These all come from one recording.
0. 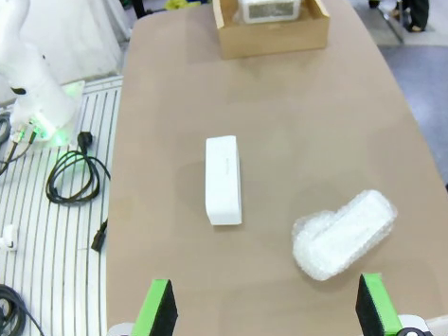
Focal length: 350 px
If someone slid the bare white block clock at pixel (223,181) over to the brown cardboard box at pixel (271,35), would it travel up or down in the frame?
up
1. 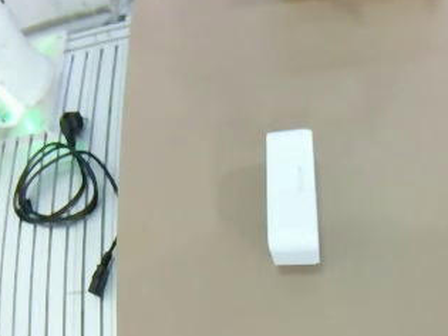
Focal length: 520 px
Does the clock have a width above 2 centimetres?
yes
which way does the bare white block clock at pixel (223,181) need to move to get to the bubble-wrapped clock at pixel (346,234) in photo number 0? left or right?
right
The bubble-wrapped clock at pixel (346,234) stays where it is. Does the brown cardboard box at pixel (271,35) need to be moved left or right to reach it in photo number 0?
right
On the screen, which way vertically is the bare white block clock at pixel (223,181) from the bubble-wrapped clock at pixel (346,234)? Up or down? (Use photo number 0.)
up
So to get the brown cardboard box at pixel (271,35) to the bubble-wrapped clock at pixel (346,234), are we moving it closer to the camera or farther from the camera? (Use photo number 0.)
closer
